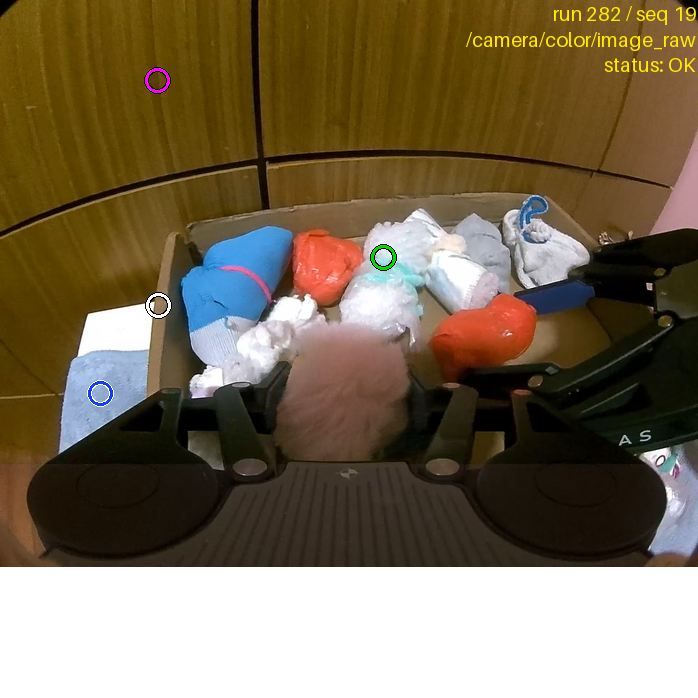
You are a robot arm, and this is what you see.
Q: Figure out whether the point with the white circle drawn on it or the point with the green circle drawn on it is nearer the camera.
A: The point with the white circle drawn on it.
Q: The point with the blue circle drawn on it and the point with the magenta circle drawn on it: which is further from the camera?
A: The point with the blue circle drawn on it.
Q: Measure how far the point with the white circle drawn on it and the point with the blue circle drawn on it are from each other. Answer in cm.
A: 7.8 centimeters.
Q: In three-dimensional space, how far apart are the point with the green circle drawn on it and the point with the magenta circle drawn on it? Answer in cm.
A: 16.3 centimeters.
